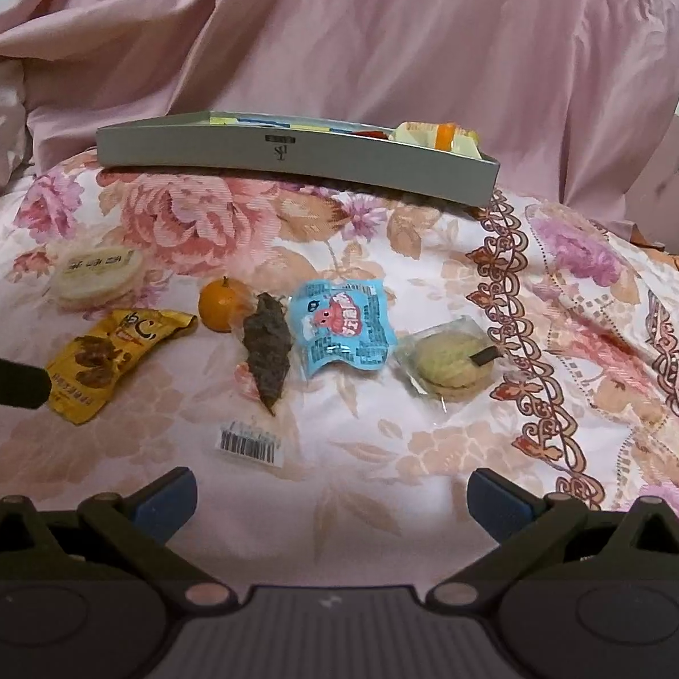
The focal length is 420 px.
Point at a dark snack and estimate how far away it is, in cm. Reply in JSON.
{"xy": [267, 347], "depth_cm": 22.5}
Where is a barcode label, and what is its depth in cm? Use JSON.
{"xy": [250, 443], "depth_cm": 19.7}
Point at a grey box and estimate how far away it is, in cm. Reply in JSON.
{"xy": [295, 150], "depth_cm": 28.3}
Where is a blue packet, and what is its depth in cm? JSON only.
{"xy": [342, 327], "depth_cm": 24.8}
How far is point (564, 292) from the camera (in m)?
0.305
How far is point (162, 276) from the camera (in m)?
0.297
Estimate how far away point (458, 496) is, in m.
0.179
